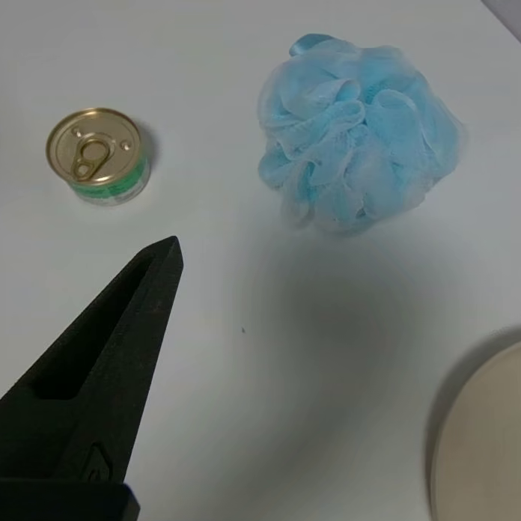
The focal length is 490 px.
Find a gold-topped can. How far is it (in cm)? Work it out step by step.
Location: (97, 158)
Edge pixels: (69, 186), (134, 123)
Span in pixels = sqrt((134 - 69)^2 + (186 - 123)^2) = 91 px
Real span: about 6.4 cm
Depth = focal length * real span / span in pixels = 490 * 6.4 / 91 = 34.5 cm
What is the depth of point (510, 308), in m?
0.39
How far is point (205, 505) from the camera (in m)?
0.31
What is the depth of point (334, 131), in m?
0.30
